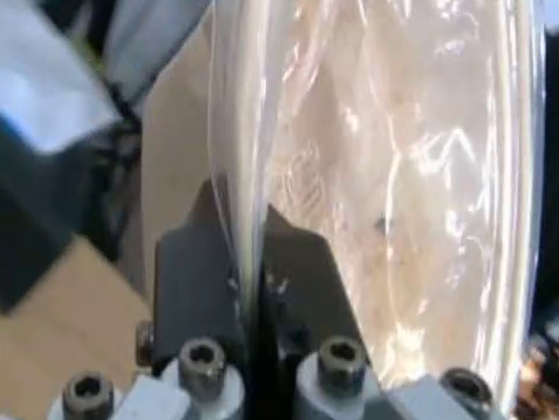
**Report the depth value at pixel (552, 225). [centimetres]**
That's 98.3 centimetres.

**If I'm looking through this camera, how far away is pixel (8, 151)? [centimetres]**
42.9 centimetres from the camera.

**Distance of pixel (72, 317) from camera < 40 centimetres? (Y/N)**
N

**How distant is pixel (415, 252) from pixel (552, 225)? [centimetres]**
Looks like 87.7 centimetres.

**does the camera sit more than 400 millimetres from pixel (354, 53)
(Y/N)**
N

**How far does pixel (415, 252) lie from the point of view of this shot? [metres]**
Looks like 0.193 metres.

